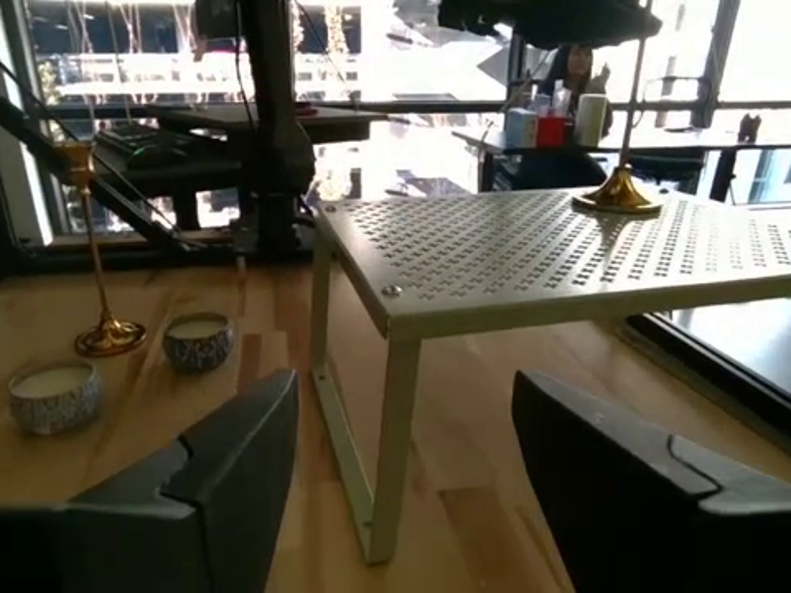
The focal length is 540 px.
end effector lateral offset to the low round cup at 198,335	left by 16.1 cm
the low round cup at 198,335 range from camera	47.5 cm
